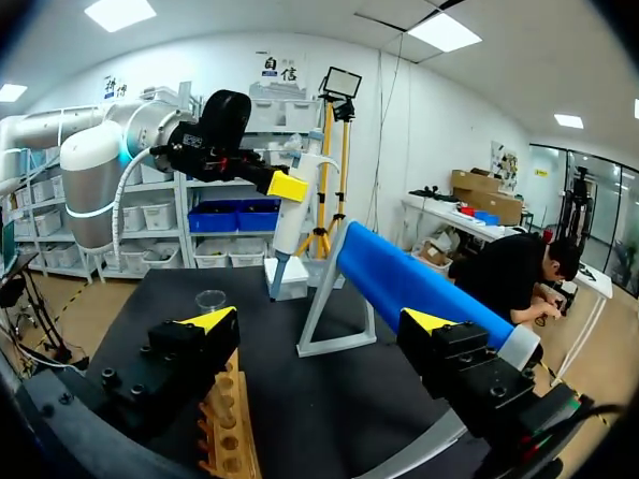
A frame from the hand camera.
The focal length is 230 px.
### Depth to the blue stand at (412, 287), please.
188 mm or so.

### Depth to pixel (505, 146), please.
2965 mm or so.

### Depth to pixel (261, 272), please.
709 mm or so.

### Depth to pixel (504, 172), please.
3102 mm or so.

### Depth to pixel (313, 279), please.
623 mm or so.

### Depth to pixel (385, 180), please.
2596 mm or so.

